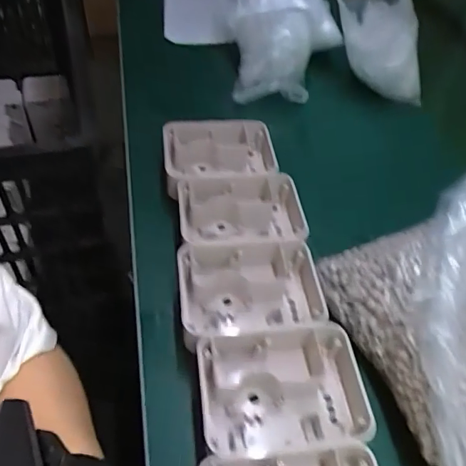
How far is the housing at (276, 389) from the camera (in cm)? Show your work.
Opposite edges: (202, 402), (363, 382)
Actual size ≈ 13.4 cm
Size in pixels = √((363 - 202)² + (402 - 382)²) = 162 px
Focal length ≈ 480 px
Distance from the camera = focal length · actual size / size in pixels = 480 · 13.4 / 162 = 39.7 cm
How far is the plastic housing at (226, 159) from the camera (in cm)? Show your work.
Opposite edges: (163, 159), (277, 159)
Actual size ≈ 13.5 cm
Size in pixels = 277 - 163 = 114 px
Distance from the camera = focal length · actual size / size in pixels = 480 · 13.5 / 114 = 56.8 cm
